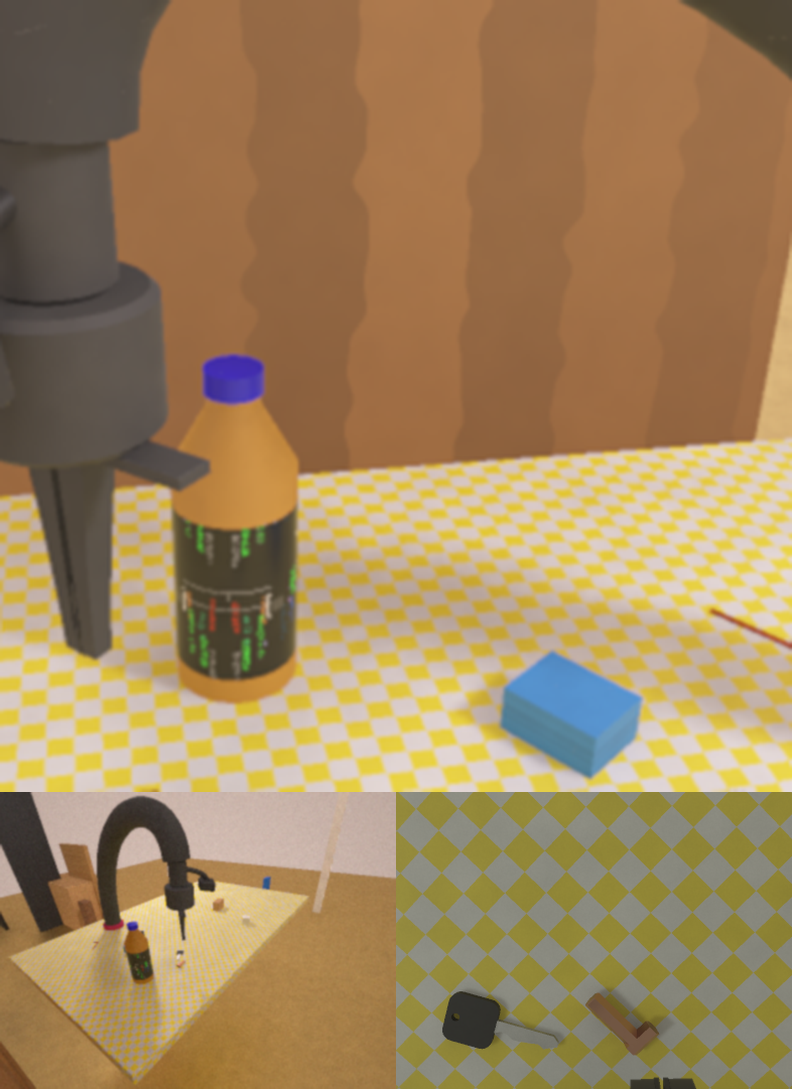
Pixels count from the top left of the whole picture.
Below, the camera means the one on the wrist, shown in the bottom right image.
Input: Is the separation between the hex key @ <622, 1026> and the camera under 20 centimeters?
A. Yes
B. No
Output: B.
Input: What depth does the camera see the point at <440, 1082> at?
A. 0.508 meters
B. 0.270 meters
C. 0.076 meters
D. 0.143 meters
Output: B.
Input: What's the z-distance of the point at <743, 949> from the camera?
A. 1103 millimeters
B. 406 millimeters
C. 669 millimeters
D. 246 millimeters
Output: D.
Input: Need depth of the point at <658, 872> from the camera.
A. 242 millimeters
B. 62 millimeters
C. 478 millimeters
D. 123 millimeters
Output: A.
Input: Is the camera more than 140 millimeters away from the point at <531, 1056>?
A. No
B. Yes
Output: B.
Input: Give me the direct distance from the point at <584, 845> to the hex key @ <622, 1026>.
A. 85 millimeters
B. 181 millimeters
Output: A.
